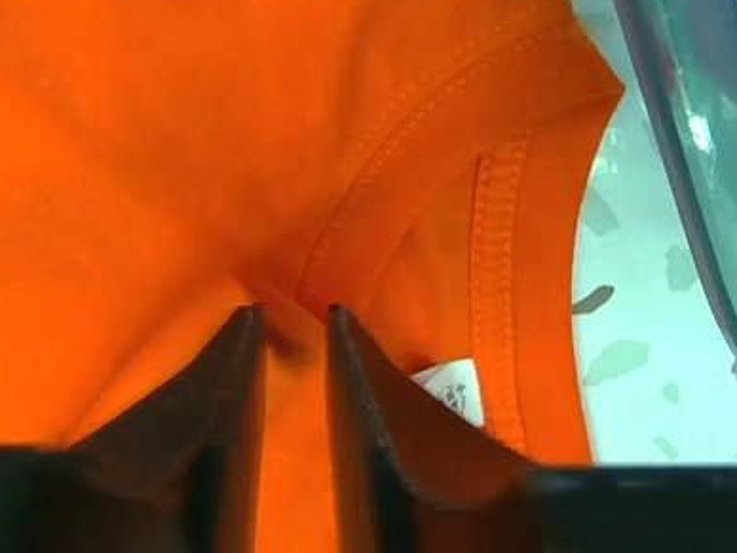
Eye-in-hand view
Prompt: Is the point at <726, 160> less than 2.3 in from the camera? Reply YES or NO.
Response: NO.

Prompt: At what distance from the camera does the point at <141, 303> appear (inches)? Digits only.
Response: 8.1

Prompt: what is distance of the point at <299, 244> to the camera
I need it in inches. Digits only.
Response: 7.9

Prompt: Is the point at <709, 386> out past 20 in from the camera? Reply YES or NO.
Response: NO.

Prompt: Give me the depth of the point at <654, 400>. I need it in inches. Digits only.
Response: 9.1

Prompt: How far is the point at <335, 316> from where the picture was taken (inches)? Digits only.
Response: 5.3

